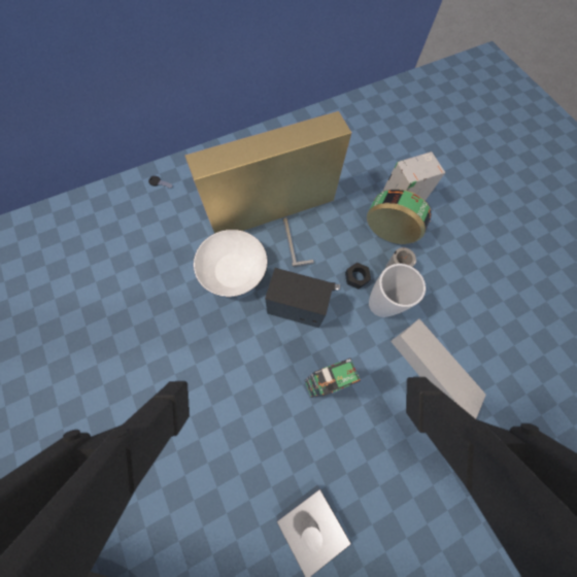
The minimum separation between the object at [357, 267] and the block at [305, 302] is 4.0 cm.
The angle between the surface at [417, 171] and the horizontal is 0°.
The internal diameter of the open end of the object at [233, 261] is 9.8 cm.
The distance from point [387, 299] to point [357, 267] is 9.5 cm.
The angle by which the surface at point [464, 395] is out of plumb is 56°.
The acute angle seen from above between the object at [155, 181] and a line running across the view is 21°.
